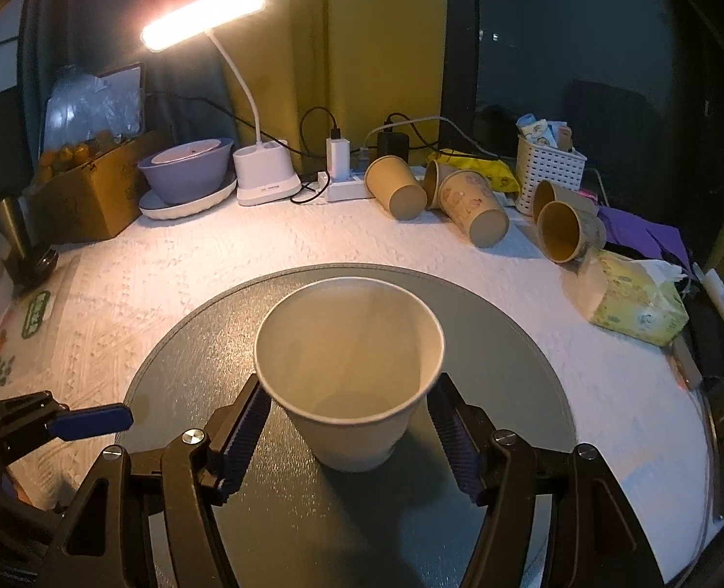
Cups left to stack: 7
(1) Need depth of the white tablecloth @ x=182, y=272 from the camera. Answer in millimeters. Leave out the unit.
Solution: 283
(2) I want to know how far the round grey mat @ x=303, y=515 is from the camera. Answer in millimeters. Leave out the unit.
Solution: 118
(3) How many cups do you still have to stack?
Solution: I still have 7 cups left to stack.
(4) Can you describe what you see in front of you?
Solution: A pale paper cup stands between two black gripper fingers on a round grey mat, with a lamp, bowls, a basket and more paper cups on the white-covered table behind it.
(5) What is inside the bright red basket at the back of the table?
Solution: The basket is white, not red; it holds small packets.
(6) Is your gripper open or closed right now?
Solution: It's open, with its fingers apart on either side of a paper cup.
